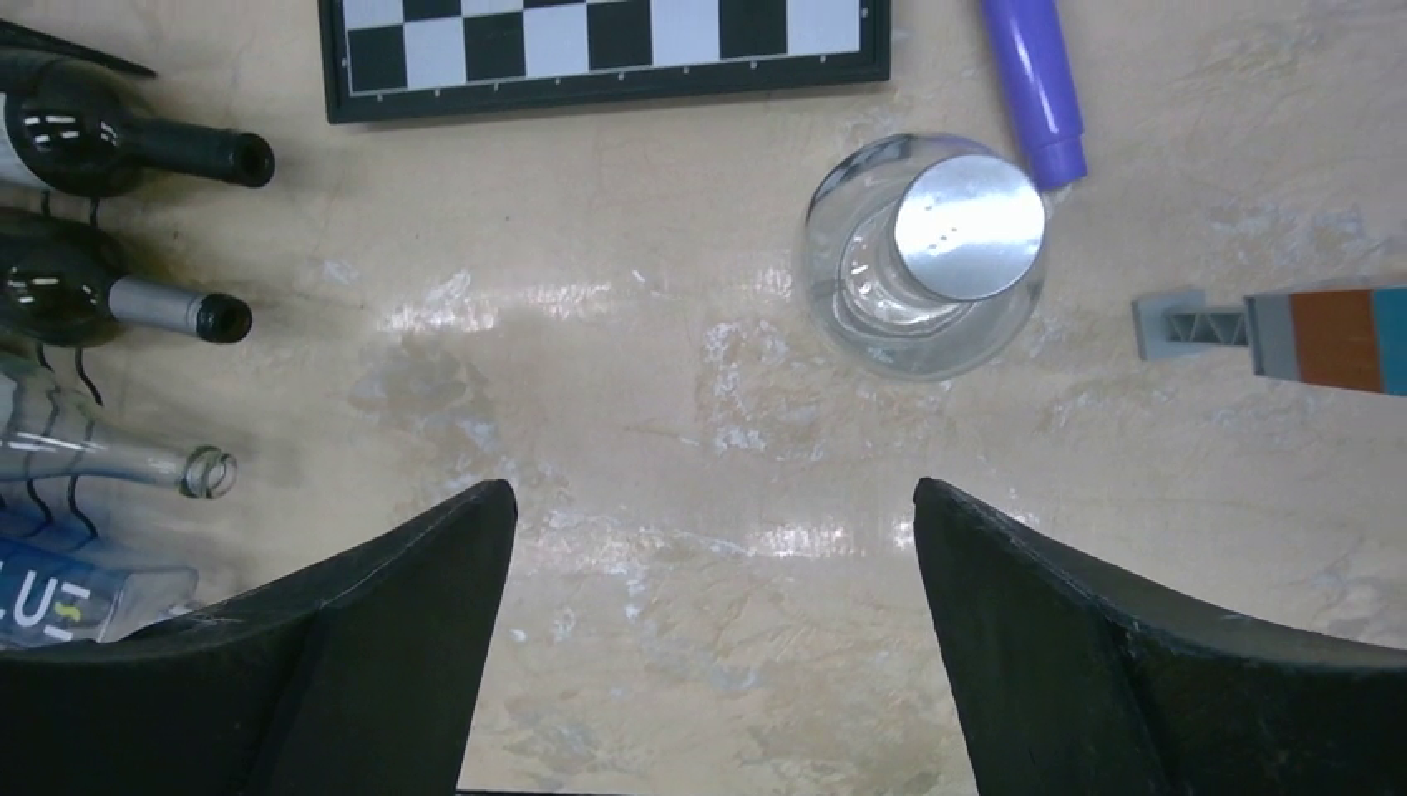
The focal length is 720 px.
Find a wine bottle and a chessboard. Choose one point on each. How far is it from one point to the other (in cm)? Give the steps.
Wine bottle: at (70, 289), depth ≈ 39.9 cm
Chessboard: at (422, 57), depth ≈ 40.0 cm
Offset across the image ≈ 23.6 cm
Depth offset = 40.0 − 39.9 = 0.1 cm
Straight-line distance = √(offset across the image² + depth offset²) = √(23.6² + 0.1²) = 23.6 cm
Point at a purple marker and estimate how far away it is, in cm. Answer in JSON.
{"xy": [1047, 67], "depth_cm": 34.0}
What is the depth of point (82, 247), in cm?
40.6
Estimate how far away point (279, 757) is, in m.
0.068
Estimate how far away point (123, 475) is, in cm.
43.0
